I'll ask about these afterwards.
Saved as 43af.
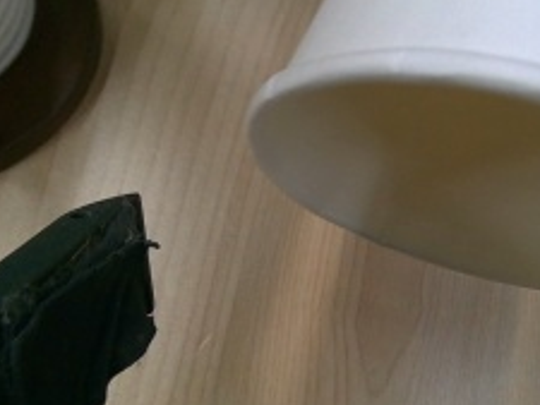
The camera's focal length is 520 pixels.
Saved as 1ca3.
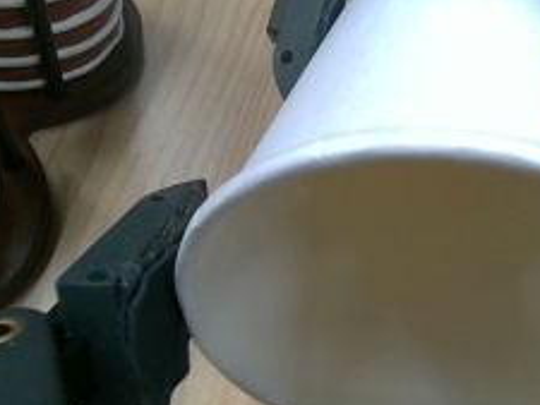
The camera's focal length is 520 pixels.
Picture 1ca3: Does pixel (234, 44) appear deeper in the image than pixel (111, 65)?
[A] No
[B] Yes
[B]
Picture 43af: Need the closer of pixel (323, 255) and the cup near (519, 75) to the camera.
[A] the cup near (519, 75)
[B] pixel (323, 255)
[A]
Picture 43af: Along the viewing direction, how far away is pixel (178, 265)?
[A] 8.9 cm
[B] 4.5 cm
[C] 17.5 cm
[C]
